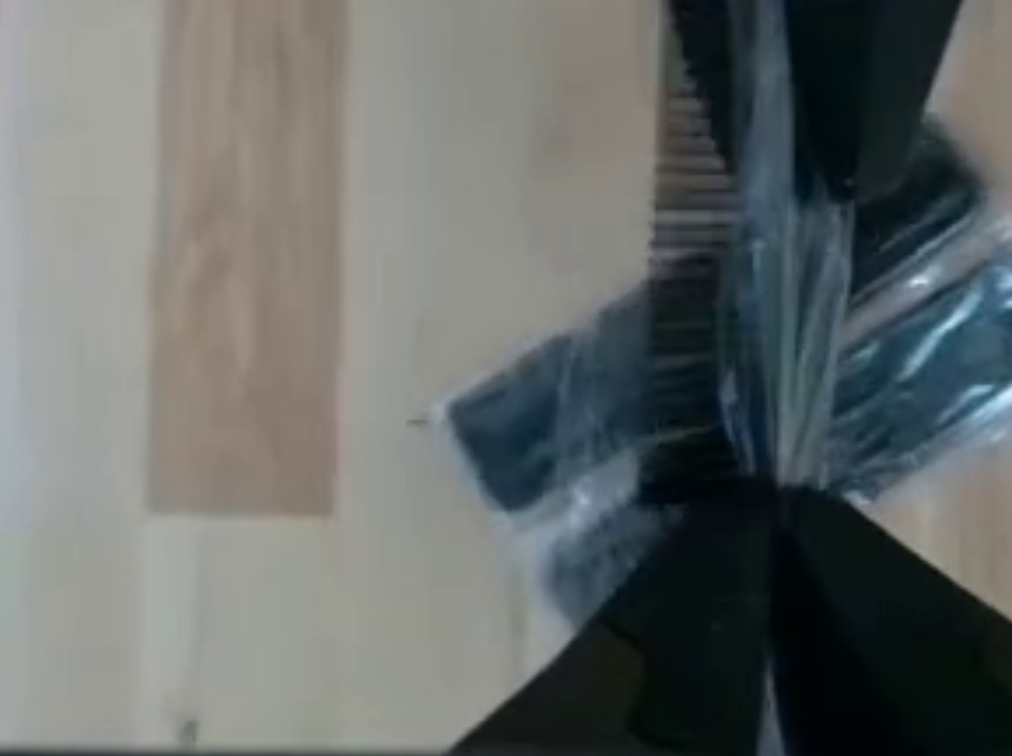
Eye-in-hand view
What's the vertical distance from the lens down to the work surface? ~24.7 centimeters
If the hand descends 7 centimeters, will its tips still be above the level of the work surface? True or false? true
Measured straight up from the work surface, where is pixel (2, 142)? ~0.0 centimeters
